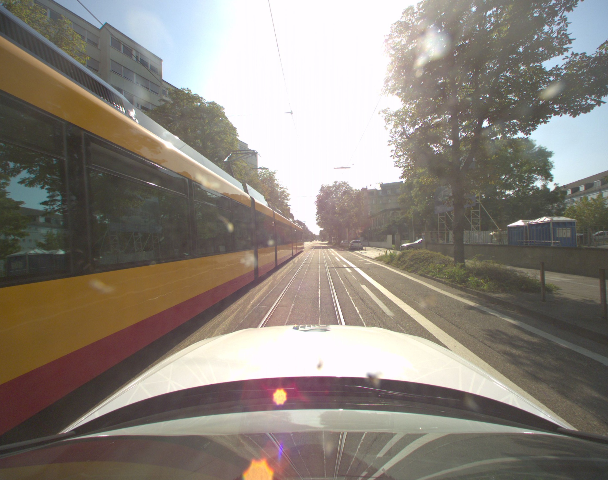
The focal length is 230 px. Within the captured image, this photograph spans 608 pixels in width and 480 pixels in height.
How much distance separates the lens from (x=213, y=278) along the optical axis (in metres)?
4.44

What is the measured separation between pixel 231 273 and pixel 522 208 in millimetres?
32356

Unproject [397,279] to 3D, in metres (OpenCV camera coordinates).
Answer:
(3.32, 1.52, 8.51)

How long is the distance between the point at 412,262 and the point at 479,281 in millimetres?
4537

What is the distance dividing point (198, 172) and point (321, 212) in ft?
166

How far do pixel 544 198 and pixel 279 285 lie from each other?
3697 cm

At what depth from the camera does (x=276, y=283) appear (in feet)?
25.7

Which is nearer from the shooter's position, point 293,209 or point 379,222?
point 293,209

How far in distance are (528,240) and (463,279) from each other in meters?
7.22

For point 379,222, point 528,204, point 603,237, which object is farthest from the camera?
point 379,222

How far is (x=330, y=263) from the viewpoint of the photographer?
47.0 feet

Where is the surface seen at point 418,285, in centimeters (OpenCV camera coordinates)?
(363, 153, 752)

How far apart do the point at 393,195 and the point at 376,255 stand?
5969cm

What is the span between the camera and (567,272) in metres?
8.56

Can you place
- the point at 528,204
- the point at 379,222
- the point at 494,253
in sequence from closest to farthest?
the point at 494,253, the point at 528,204, the point at 379,222

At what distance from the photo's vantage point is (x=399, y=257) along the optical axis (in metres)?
13.3

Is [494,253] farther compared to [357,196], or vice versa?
[357,196]

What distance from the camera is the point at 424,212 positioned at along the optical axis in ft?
98.5

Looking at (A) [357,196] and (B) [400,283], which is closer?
(B) [400,283]

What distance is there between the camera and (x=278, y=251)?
11.6m

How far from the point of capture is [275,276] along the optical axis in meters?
9.33

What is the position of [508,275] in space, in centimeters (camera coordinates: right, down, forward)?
(611, 111, 693)

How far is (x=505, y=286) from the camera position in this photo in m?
6.41
